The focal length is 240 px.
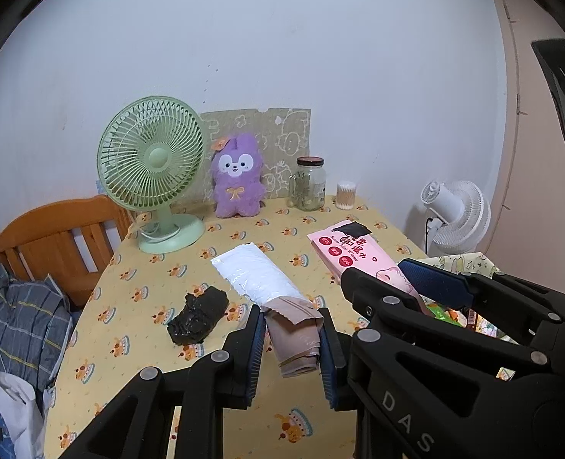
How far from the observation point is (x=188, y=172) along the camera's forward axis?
16.82 inches

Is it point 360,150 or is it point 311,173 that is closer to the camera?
point 311,173

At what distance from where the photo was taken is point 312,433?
6.60 inches

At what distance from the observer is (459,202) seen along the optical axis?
0.66 metres

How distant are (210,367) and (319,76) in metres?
0.73

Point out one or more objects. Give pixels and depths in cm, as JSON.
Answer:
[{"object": "green fan", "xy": [150, 163], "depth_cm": 34.5}, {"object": "soft white packet", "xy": [258, 278], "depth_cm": 11.6}, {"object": "yellow counter", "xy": [246, 443], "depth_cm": 15.8}]

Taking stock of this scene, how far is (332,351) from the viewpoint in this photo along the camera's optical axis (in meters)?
0.07

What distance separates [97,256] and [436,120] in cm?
133.0

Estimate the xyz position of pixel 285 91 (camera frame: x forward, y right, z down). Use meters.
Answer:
(0.588, 0.007, -0.394)

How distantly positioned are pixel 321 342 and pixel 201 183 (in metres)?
0.65

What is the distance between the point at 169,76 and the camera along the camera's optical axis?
1.621 feet

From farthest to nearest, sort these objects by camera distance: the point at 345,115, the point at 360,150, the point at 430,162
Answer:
the point at 430,162
the point at 360,150
the point at 345,115

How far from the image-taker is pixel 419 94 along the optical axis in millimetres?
637

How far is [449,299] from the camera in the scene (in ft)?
0.33

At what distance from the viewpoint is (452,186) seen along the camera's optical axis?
728mm

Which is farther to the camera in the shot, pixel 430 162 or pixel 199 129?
pixel 430 162

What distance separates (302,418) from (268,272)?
184 millimetres

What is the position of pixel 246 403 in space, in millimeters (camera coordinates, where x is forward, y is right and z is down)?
(59, -12, 54)
